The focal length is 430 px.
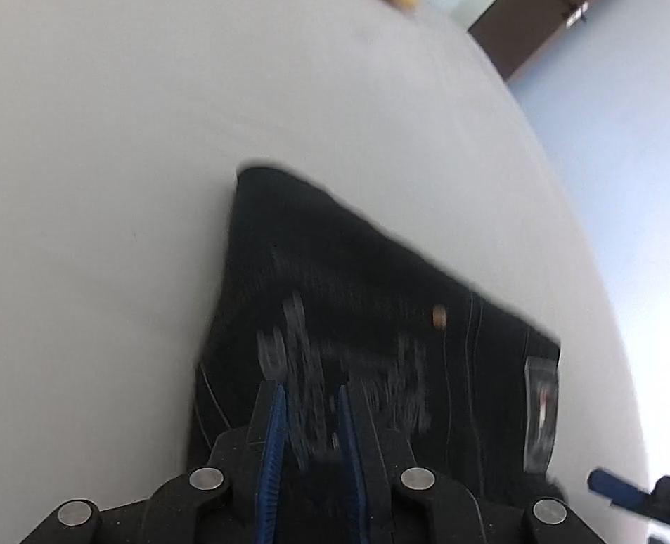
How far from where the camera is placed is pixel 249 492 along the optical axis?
0.07 m

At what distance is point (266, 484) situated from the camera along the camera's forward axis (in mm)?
75

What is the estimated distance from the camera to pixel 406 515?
0.07 metres

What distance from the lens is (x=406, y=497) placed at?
0.07 m

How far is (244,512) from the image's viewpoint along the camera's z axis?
0.222 ft

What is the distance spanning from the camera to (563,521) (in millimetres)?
63

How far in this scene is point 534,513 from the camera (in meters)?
0.07

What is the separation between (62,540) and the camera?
54mm

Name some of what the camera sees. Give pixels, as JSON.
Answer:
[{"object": "white bed", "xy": [6, 147]}, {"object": "black jeans", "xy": [377, 338]}]
